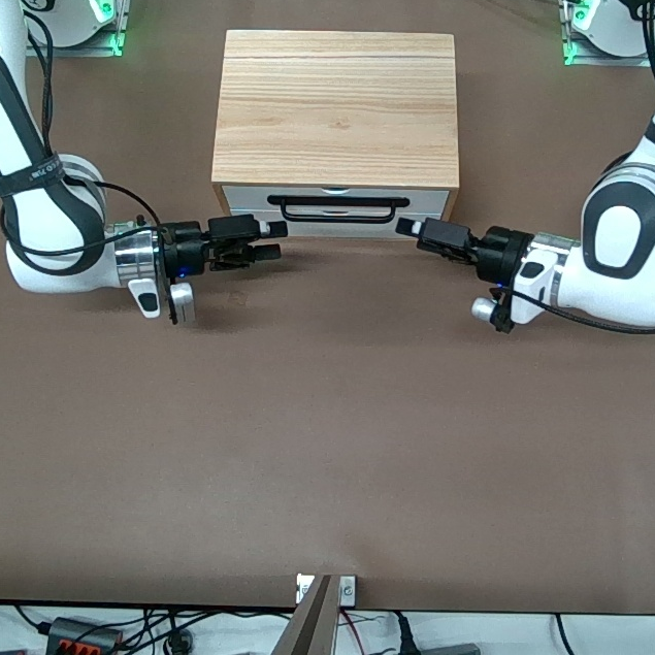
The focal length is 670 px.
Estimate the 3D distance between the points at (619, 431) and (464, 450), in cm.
24.1
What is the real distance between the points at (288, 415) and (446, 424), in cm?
24.6
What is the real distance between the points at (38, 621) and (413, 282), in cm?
75.1
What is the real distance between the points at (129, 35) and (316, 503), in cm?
92.3
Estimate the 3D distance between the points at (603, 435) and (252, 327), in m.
0.575
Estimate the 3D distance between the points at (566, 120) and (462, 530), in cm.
73.2
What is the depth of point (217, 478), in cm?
101.7
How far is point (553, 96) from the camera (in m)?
1.232
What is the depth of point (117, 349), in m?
1.084
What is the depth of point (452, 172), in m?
0.941
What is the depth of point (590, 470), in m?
1.019
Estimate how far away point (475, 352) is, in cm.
108.0
